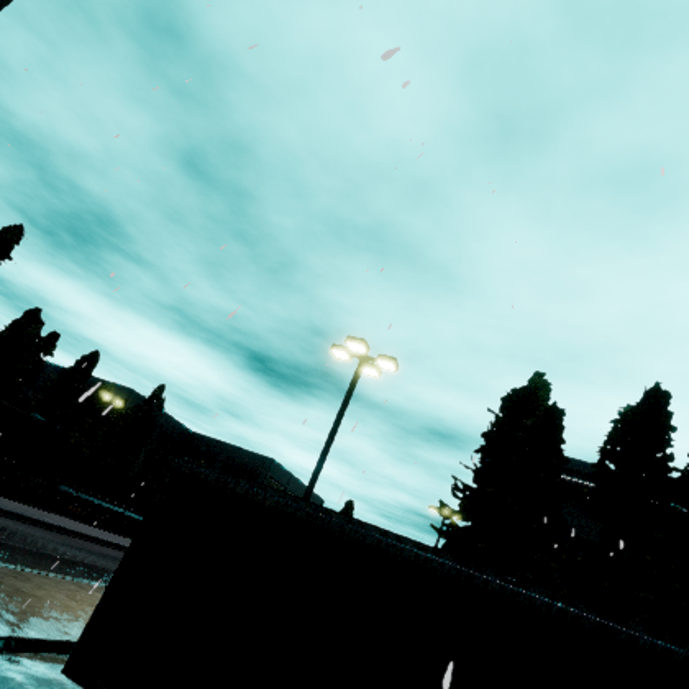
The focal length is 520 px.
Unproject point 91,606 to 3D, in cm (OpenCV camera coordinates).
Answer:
(-676, 700, 1484)

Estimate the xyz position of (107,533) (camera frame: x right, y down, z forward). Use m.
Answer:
(-16.93, 13.56, 39.44)

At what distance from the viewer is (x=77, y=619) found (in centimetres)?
1295

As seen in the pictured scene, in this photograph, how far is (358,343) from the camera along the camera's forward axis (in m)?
17.3

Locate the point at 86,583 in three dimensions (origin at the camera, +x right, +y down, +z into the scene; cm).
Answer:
(-825, 764, 1774)

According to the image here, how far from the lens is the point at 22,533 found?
24353mm

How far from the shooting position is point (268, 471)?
80.1 metres

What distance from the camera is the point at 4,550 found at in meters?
19.0

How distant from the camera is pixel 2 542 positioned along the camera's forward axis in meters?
20.4

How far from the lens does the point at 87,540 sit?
32.2 m

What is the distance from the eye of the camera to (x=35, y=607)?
1237 cm

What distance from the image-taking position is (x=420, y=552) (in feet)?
18.6
